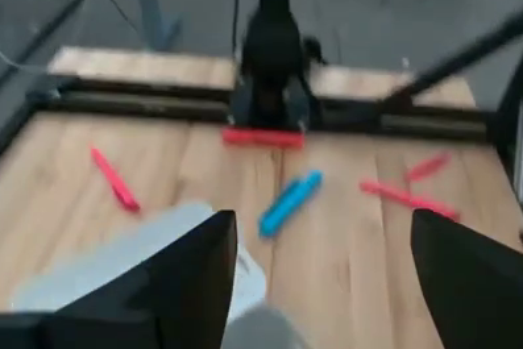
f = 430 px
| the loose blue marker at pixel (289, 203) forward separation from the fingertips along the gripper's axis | 15.7 inches. |
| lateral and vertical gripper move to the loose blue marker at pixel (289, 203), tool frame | Left: 0.5 inches, down: 7.3 inches. |
